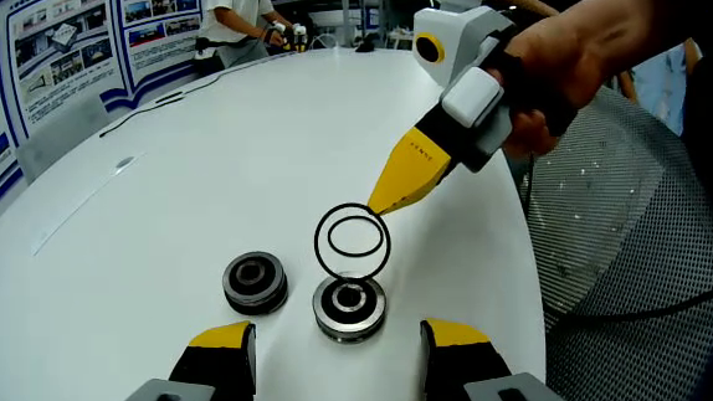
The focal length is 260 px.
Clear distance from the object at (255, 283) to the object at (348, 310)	22 mm
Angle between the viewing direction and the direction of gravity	52 deg
